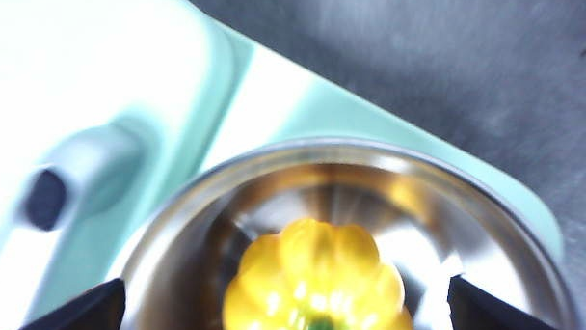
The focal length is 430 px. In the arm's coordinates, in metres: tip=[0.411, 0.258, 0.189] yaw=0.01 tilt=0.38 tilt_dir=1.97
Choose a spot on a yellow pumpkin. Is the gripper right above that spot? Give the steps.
Yellow pumpkin: at (316, 318)
Where the gripper would land: (304, 261)
Error right in the picture ≈ 0.006 m
Error up in the picture ≈ -0.022 m
Picture right, in the arm's axes = (cos(yaw), sin(yaw)) = (cos(0.01), sin(0.01)) = (1.000, 0.010)
Picture up, in the arm's axes = (-sin(yaw), cos(yaw)) = (-0.010, 1.000)
Move = error right × picture right + error up × picture up = 0.006 × (1.000, 0.010) + (-0.022) × (-0.010, 1.000) = (0.006, -0.022) m
Target = tip + move = (0.411, 0.258) + (0.006, -0.022) = (0.417, 0.236) m
Distance to move = √(0.006² + (-0.022)²) = 0.023 m
Lined up (within 0.02 m)? 0.023 ≥ 0.02, so no
